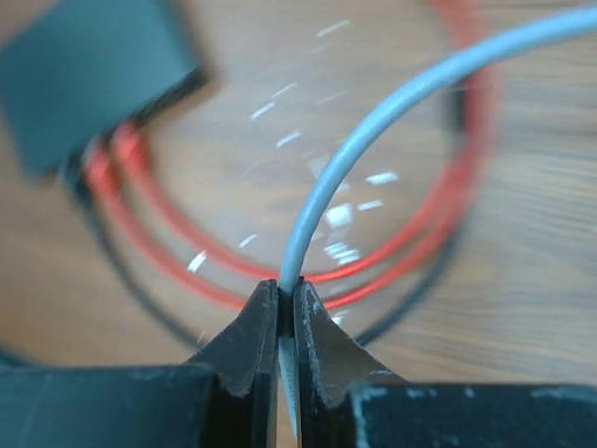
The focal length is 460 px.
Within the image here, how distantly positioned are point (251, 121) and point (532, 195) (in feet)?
0.577

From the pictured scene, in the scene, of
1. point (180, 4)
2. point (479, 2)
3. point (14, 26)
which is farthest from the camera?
point (14, 26)

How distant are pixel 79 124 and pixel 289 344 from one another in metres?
0.261

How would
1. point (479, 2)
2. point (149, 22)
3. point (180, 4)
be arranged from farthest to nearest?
1. point (180, 4)
2. point (149, 22)
3. point (479, 2)

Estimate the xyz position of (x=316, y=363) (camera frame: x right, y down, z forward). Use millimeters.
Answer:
(3, 25, 81)

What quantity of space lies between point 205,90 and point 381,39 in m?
0.120

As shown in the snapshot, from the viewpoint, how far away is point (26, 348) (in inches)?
15.03

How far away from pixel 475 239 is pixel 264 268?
0.439ft

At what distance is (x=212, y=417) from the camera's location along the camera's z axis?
4.0 centimetres

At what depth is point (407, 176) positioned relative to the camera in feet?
0.906

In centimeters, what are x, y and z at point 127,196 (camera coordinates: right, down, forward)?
(-12.6, -2.0, 33.7)

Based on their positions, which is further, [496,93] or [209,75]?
[209,75]

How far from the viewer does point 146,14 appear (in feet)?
0.960

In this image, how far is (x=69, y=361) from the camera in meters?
0.368

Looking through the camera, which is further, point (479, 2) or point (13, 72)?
point (13, 72)

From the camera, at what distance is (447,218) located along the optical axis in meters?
0.270

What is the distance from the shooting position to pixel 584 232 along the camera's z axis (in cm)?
25.0

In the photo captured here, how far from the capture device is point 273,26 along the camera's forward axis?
0.963 feet

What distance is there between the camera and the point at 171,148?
0.323m

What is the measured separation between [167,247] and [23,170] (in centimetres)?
12.2

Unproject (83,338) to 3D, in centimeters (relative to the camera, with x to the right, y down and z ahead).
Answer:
(-17.3, 9.2, 36.2)

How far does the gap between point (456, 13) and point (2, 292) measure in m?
0.406

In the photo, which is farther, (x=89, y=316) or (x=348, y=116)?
(x=89, y=316)
